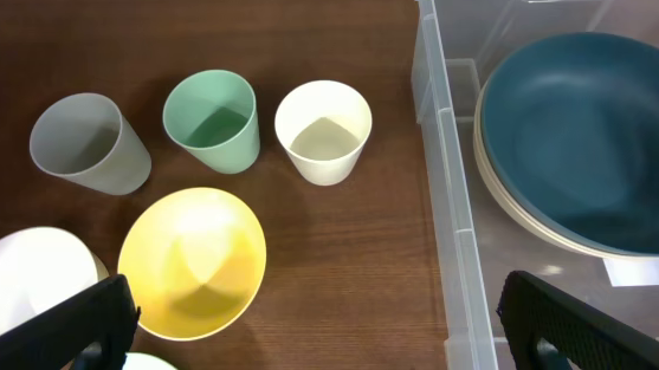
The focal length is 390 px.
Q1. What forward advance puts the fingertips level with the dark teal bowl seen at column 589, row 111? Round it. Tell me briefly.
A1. Looks like 11 inches.

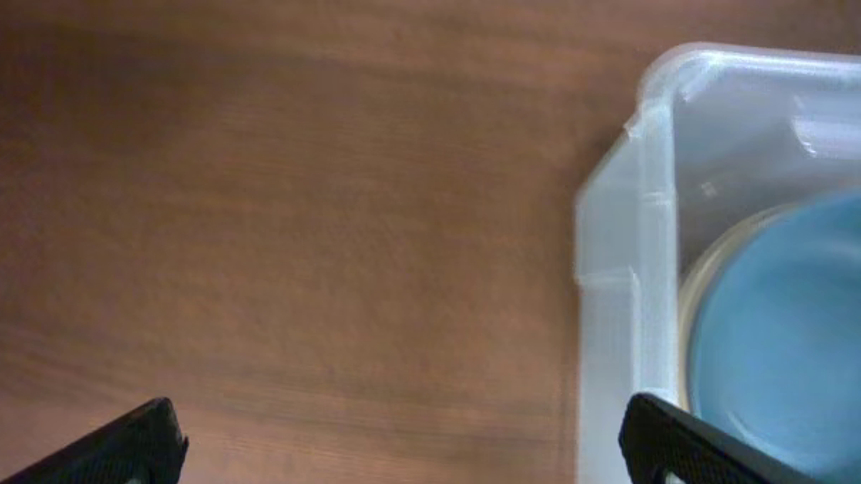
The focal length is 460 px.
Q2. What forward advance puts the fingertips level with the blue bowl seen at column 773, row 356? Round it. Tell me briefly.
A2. Looks like 6 inches.

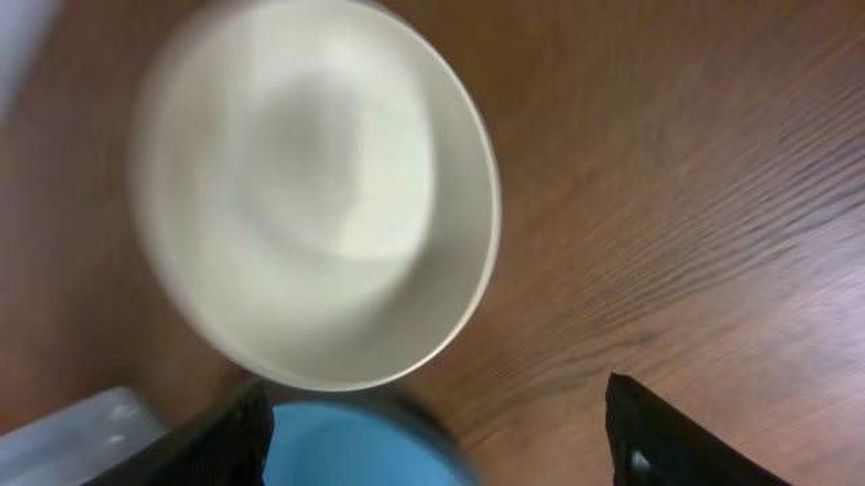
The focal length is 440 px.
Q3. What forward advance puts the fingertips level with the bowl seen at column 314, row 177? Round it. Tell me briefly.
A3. Looks like 8 inches.

